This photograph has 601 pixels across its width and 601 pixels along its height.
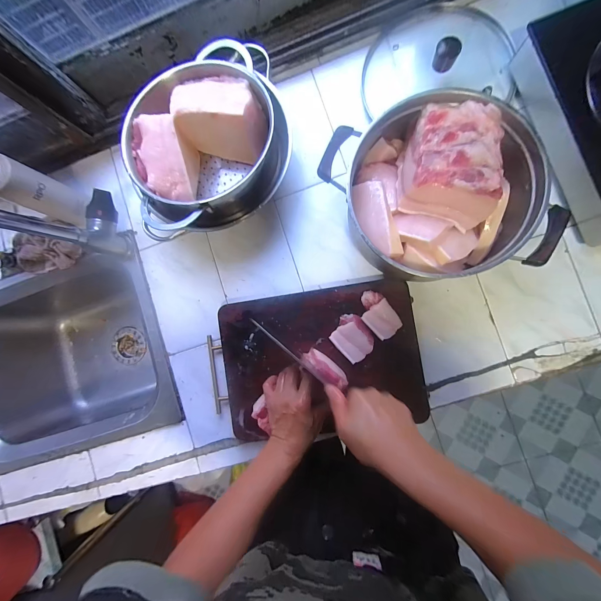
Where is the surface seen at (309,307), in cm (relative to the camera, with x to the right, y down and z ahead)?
(1.6, 1.2, 49.0)

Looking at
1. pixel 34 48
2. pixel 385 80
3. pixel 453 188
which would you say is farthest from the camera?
pixel 385 80

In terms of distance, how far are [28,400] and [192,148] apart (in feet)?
2.379

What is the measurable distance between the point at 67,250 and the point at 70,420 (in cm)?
47.4

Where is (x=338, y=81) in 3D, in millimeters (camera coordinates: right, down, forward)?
(75, -428, 532)

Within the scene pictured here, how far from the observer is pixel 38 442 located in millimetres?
569

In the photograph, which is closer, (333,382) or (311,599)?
(311,599)

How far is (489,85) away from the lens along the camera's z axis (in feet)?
1.539

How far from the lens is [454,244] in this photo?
0.371 m

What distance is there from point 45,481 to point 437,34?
3.834 feet

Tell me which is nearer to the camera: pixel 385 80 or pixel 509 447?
pixel 385 80

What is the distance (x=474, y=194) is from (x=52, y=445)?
2.872ft

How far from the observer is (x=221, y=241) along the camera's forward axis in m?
0.540

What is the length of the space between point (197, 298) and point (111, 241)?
0.627ft

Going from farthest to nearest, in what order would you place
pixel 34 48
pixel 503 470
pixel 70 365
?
pixel 503 470
pixel 70 365
pixel 34 48

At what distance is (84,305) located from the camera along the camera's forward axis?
77.0 centimetres

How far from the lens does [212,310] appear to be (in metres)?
0.531

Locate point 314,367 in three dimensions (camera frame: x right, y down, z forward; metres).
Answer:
(0.023, 0.107, 0.434)

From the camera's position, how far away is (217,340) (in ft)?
1.736

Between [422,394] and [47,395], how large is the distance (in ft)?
2.952

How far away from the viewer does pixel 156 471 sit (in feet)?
1.761

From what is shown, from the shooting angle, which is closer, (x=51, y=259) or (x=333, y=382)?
(x=333, y=382)

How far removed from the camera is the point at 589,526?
1.054 meters
